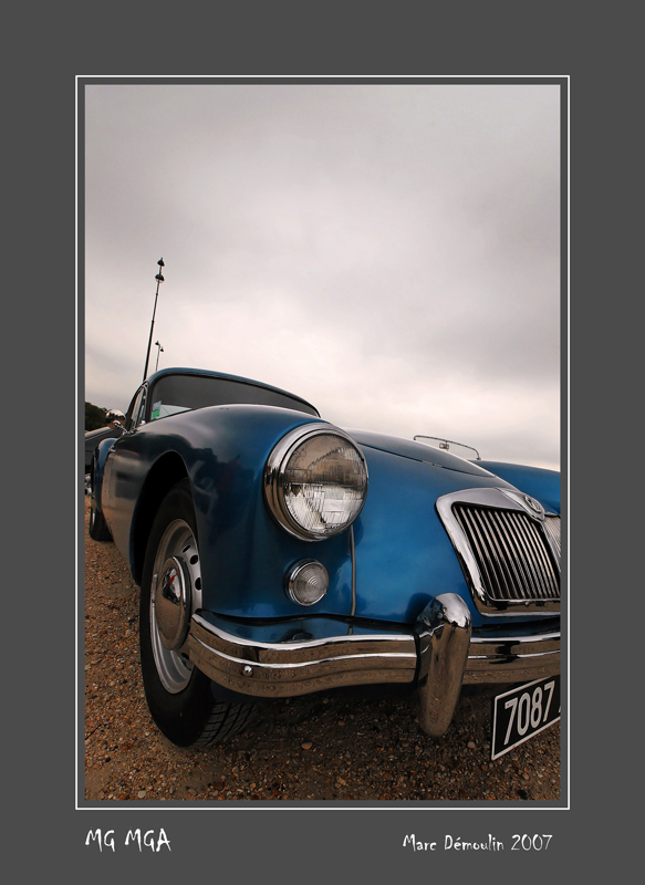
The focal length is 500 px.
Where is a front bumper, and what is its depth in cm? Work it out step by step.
Pixel: (377, 659)
Edge pixels: (191, 659), (557, 656)
Apparent size = sqrt((557 - 191)**2 + (659 - 656)**2) = 366 px
True size ~ 78.4 cm
Depth = focal length * true size / apparent size = 500 * 78.4 / 366 = 107.1 cm
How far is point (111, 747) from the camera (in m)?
1.382
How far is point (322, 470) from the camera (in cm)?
112.1
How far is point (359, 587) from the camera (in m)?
1.155
